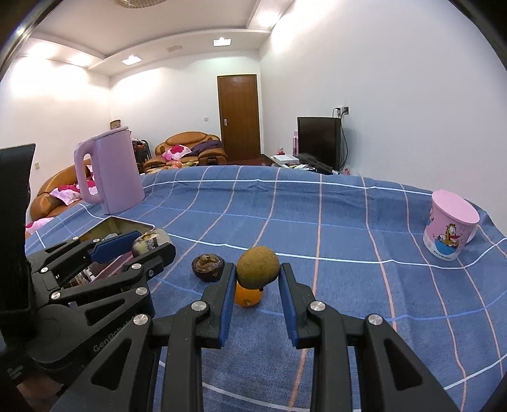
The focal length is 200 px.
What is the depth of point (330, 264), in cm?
22.8
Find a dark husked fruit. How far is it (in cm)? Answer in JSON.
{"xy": [208, 267], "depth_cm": 21.4}
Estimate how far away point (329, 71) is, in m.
1.333
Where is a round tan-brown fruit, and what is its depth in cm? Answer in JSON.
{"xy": [257, 267], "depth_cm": 10.9}
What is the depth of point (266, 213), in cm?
35.6
